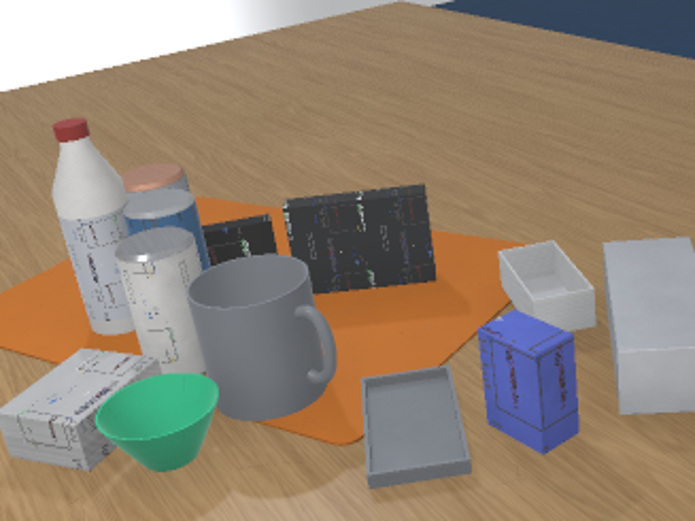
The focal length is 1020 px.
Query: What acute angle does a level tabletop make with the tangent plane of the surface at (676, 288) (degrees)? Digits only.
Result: 0
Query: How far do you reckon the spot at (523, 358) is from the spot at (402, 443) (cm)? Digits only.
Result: 12
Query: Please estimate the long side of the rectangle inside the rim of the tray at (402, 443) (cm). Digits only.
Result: 13
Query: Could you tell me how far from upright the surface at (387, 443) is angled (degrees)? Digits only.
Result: 90
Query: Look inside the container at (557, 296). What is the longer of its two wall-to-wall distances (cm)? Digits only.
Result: 11
